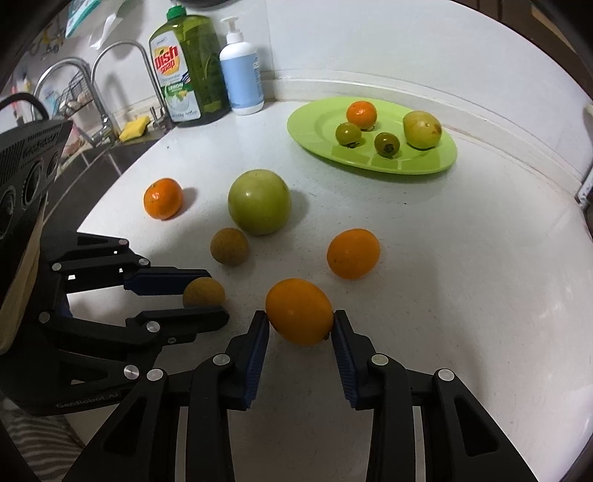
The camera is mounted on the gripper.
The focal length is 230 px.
[request] What's nearer the camera in this picture, the surface at x=288, y=71 or the surface at x=373, y=370?
A. the surface at x=373, y=370
B. the surface at x=288, y=71
[reply] A
[request] What's nearer the camera in this picture, the surface at x=455, y=238 or the surface at x=299, y=164?
A. the surface at x=455, y=238
B. the surface at x=299, y=164
[reply] A
[request] I'd like the distance from the camera to the surface at x=293, y=333.
A. 66 millimeters
B. 174 millimeters
C. 107 millimeters
D. 282 millimeters
[reply] C
